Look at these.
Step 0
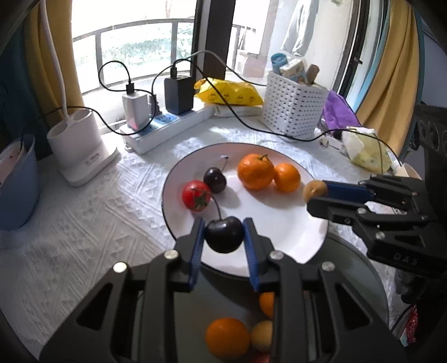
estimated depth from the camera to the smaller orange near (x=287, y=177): 18.8 cm
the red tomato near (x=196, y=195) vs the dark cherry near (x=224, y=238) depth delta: 5.1 cm
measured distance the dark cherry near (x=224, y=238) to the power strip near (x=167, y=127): 21.2 cm
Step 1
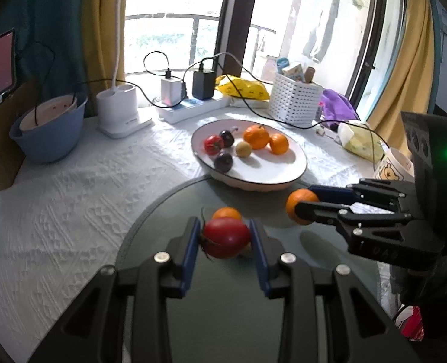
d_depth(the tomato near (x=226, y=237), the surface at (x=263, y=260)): 2.5 cm
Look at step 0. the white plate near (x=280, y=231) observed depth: 16.5 cm
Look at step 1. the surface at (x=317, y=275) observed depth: 7.1 cm
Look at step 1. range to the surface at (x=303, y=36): 148.9 cm
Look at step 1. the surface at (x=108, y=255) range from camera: 15.0 cm
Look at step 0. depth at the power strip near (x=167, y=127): 25.6 cm
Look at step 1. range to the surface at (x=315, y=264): 17.2 cm
